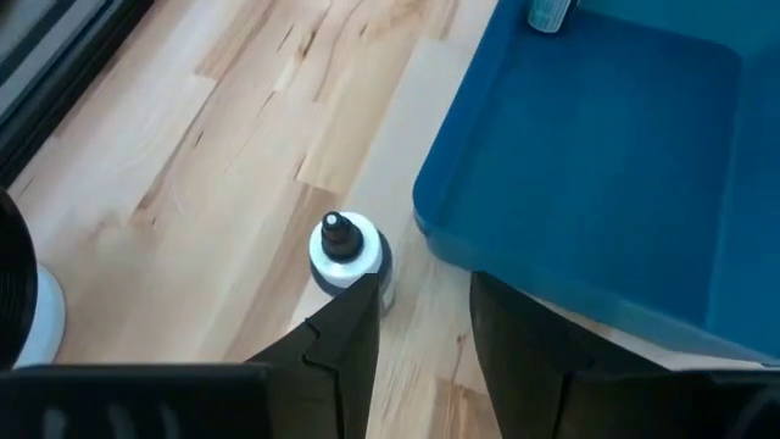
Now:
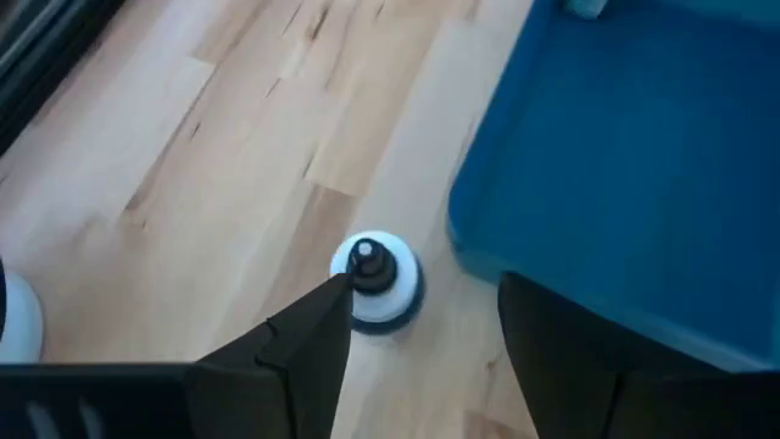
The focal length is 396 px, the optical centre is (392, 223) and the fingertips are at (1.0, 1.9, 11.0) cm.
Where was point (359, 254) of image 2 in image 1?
[327, 224]
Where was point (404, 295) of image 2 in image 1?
[368, 262]
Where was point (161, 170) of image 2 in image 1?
[169, 172]
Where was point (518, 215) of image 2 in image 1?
[482, 205]
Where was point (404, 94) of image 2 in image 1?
[383, 104]
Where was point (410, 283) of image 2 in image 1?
[375, 252]
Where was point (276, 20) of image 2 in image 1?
[270, 40]
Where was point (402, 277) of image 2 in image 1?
[368, 247]
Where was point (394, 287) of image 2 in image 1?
[360, 255]
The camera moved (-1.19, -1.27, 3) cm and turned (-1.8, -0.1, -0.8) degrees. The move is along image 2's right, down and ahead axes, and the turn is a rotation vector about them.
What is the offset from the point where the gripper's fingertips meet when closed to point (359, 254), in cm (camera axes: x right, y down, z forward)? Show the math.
Same point in image 1: (327, 224)
Lens distortion: small
Without the rotation = (327, 224) rotated by (1.8, 0.1, 0.8) degrees = (328, 211)
Disparity in y = 211 - 254 = -43 px
Pixels from centre = 211 - 223 = -12 px
Depth = (focal length × move down - pixels from centre × move ahead) / disparity = (396 × (-1.27) - (-12) × 3) / (-43) = (-502.92 - (-36)) / (-43) = -466.92 / (-43) = 10.9 cm
Right of the camera = (x - centre x) × depth / focal length = (359 - 392) × 10.9 / 396 = -0.9 cm
Down from the camera = (y - centre y) × depth / focal length = (254 - 223) × 10.9 / 396 = 0.9 cm
Offset = (right, down, depth) - fingertips = (-0.9, 0.9, 10.9) - (1.0, 1.9, 11.0) = (-1.9, -1.0, -0.1) cm
Is that point where the fingertips would close? maybe
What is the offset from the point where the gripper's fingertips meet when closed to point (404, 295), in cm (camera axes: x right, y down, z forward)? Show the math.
Same point in image 1: (368, 262)
Lens distortion: small
Without the rotation = (368, 262) rotated by (1.8, 0.1, 0.8) degrees = (368, 249)
Disparity in y = 249 - 295 = -46 px
Pixels from centre = 249 - 223 = 26 px
Depth = (focal length × move down - pixels from centre × move ahead) / disparity = (396 × (-1.27) - 26 × 3) / (-46) = (-502.92 - 78) / (-46) = -580.92 / (-46) = 12.6 cm
Right of the camera = (x - centre x) × depth / focal length = (404 - 392) × 12.6 / 396 = 0.4 cm
Down from the camera = (y - centre y) × depth / focal length = (295 - 223) × 12.6 / 396 = 2.3 cm
Offset = (right, down, depth) - fingertips = (0.4, 2.3, 12.6) - (1.0, 1.9, 11.0) = (-0.6, 0.4, 1.6) cm
Is that point where the fingertips would close? maybe
